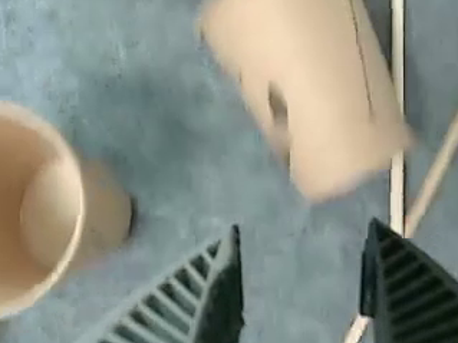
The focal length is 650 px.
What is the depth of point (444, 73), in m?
0.313
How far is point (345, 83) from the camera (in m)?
0.252
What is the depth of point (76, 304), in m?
0.305
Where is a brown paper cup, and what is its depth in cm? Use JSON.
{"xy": [289, 29], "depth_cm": 24.9}
